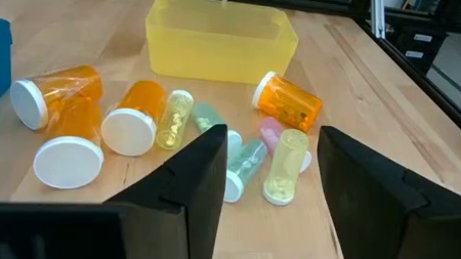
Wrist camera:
Query: If a point cloud filter discards everything beyond a cutoff distance, which of the pink bottle seen at 271,128 or the white cap seen at 69,159 could survive while the other is cut?
Result: the white cap
Query: Suppose the frame gets spun around a half turn. Would the white cap seen at 69,159 then be to the left or right of the pink bottle seen at 271,128?
Result: right
Query: Suppose a toss meant for the white cap seen at 69,159 hit the pink bottle seen at 271,128 instead. Did it go wide to the left or right of the target, as seen by the camera?
Result: right
Query: If a radar at the camera scanned the scene, which of the white cap seen at 69,159 or the orange bottle seen at 283,100 would give the longer echo delay?
Result: the orange bottle
